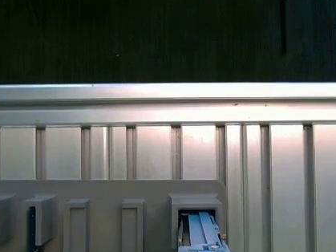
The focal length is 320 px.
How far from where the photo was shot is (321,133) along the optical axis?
0.918 ft

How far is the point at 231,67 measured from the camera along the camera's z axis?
109.8 centimetres

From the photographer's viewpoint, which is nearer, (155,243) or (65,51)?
(155,243)

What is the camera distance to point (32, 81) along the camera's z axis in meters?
1.10

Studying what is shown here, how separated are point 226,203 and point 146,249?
0.08 metres

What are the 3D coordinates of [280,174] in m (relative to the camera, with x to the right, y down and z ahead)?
(0.101, 0.044, 0.277)

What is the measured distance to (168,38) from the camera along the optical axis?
1106mm

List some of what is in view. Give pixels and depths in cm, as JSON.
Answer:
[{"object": "disk", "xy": [200, 230], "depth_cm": 18.8}]

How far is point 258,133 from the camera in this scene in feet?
0.92

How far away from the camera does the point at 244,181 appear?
0.910 feet

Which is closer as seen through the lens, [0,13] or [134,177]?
[134,177]

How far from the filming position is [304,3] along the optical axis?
44.67 inches

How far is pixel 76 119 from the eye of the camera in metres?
0.28

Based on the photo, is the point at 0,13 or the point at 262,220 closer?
the point at 262,220

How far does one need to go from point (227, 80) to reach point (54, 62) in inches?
23.21

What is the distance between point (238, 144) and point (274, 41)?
93.8 centimetres

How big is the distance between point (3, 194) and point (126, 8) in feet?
3.15

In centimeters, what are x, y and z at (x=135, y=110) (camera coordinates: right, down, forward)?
(-2.9, -1.3, 28.4)
